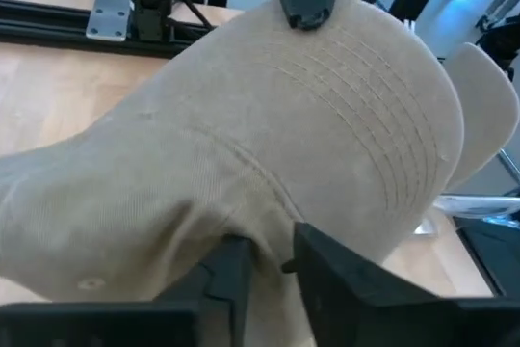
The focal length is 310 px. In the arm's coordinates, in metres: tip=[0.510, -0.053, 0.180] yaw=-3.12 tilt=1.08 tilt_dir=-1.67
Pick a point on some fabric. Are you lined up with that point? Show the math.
Fabric: at (217, 173)
Spot straight below the gripper: (268, 231)
Gap right in the image: about -0.021 m
Gap up in the image: about 0.016 m
Image right, in the arm's axes = (cos(yaw), sin(yaw)) = (cos(-3.12), sin(-3.12)) = (-1.000, -0.022)
Image up, in the arm's axes = (-sin(yaw), cos(yaw)) = (0.022, -1.000)
Move = gap right * image right + gap up * image up = -0.021 * (-1.000, -0.022) + 0.016 * (0.022, -1.000) = (0.021, -0.016) m
Goal = tip + move = (0.510, -0.053) + (0.021, -0.016) = (0.531, -0.069) m
Distance to move = sqrt(0.021^2 + (-0.016)^2) = 0.026 m
Lined up (within 0.02 m)? 0.026 >= 0.02, so no
